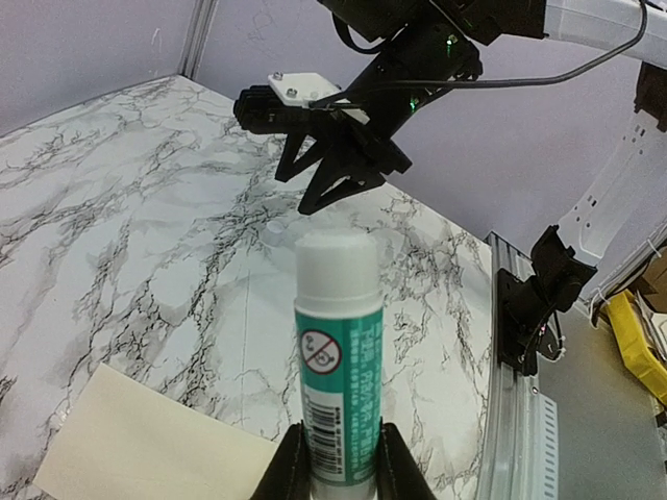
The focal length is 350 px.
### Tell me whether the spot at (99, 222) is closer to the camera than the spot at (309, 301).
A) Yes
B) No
B

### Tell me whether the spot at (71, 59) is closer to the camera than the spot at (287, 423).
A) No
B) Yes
A

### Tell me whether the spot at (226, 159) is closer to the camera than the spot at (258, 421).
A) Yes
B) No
B

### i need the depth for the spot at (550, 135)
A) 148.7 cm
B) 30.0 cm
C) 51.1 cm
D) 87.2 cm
C

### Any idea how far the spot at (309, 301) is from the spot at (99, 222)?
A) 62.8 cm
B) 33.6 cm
B

